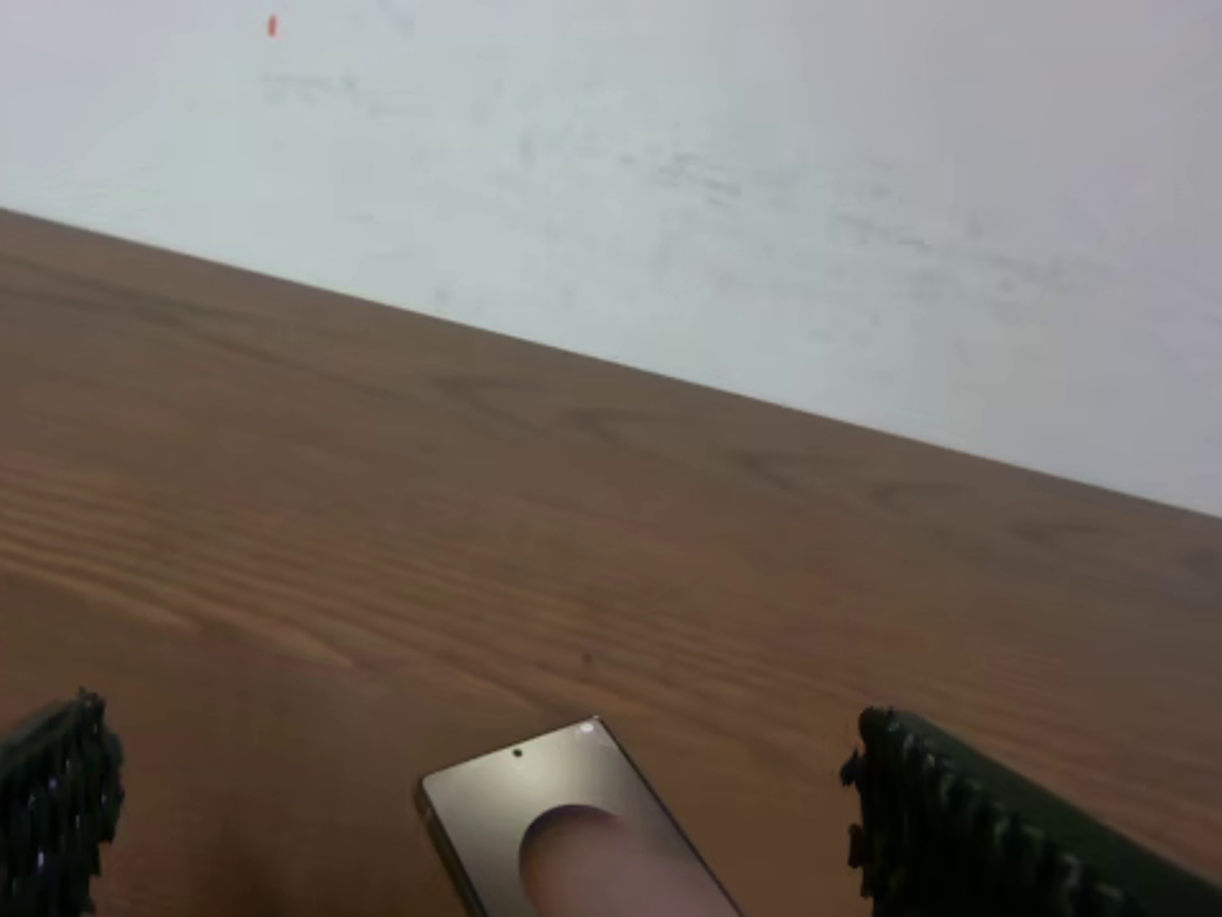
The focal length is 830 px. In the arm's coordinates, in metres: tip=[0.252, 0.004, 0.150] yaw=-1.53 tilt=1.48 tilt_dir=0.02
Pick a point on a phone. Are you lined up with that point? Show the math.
Phone: at (561, 844)
Going straight down, the gripper lands: below the picture
Error right in the picture ≈ 0.057 m
Error up in the picture ≈ 0.098 m
Picture right, in the arm's axes = (cos(yaw), sin(yaw)) = (cos(-1.53), sin(-1.53)) = (0.041, -0.999)
Picture up, in the arm's axes = (-sin(yaw), cos(yaw)) = (0.999, 0.041)
Move = error right · picture right + error up · picture up = 0.057 · (0.041, -0.999) + 0.098 · (0.999, 0.041) = (0.100, -0.053) m
Target = tip + move = (0.252, 0.004) + (0.100, -0.053) = (0.352, -0.049) m
Length of the move = √(0.100² + (-0.053)²) = 0.113 m
Lined up (within 0.02 m)? 0.113 ≥ 0.02, so no
